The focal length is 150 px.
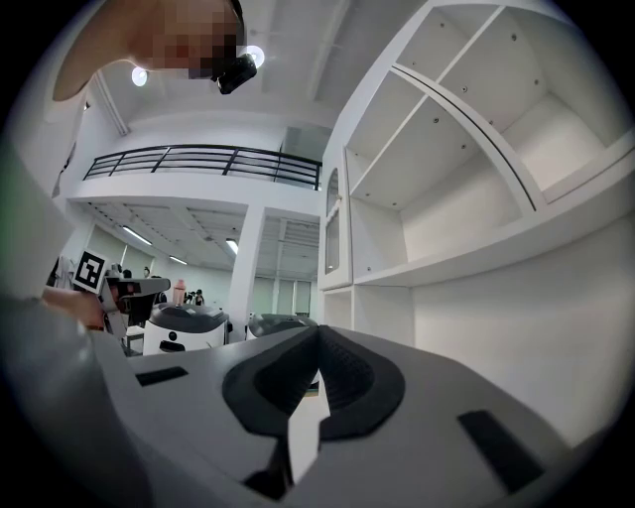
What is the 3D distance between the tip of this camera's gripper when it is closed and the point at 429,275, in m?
0.310

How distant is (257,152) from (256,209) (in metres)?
1.387

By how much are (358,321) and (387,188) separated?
0.446 metres

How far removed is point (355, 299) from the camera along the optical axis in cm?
41.2

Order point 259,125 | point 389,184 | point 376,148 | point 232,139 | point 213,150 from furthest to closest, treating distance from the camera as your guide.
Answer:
point 259,125 > point 232,139 > point 213,150 > point 376,148 > point 389,184

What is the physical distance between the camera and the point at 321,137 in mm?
3229

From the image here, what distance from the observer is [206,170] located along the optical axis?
6.423 feet

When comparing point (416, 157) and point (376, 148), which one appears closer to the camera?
point (416, 157)

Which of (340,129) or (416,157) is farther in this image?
(340,129)

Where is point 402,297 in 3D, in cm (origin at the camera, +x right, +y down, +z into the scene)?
(28.4, 15.3, 46.3)

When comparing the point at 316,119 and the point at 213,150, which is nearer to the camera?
the point at 213,150

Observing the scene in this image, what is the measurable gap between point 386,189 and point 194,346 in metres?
1.224

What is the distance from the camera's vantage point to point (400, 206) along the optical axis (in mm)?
555

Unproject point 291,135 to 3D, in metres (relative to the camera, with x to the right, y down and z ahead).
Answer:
(-0.701, -2.929, 3.147)

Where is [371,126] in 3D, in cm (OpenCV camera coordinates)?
(22.5, -54.4, 51.3)

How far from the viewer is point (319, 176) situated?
254.7cm

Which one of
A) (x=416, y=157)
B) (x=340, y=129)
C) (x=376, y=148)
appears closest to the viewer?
(x=416, y=157)

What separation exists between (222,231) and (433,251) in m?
3.622

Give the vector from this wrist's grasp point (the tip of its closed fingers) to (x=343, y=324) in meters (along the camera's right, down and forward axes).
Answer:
(0.120, 0.281, 0.538)

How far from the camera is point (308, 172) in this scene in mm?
2560

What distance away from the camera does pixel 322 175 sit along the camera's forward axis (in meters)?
2.220

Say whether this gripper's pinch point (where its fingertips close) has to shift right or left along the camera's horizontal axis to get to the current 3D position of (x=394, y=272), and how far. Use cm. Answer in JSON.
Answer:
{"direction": "right", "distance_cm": 15.7}

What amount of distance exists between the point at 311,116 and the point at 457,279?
14.302ft

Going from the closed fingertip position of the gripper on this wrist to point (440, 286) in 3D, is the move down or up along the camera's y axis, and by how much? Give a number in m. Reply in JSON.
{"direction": "down", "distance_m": 0.052}

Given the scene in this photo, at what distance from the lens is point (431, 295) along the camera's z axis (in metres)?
0.413

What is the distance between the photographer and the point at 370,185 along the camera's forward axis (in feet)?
1.531

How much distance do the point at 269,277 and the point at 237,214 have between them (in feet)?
11.648
